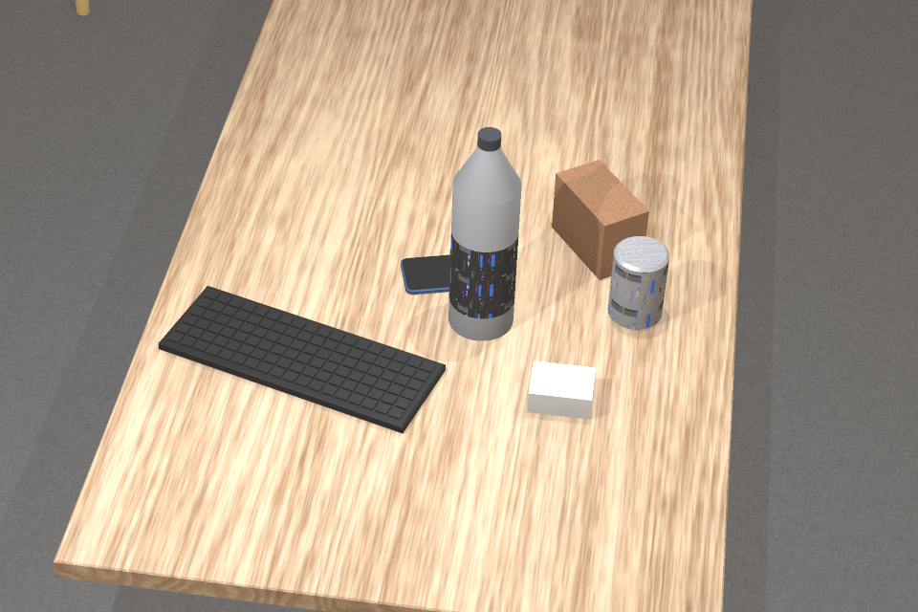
Q1. Does pixel (x=228, y=492) lie beyond 350 centimetres of the camera?
A1. no

Q2. Find the depth of pixel (x=790, y=210). Measure in centimeters. Spell it out.
A2. three hundred seventy-nine centimetres

Q3. distance from camera to the bottle seen at (x=484, y=242), in centimeters? Spell it out.
A3. two hundred forty-eight centimetres

Q4. Which is nearer to the camera, would you say: pixel (x=148, y=277) or the box seen at (x=596, y=214)?
A4. the box seen at (x=596, y=214)

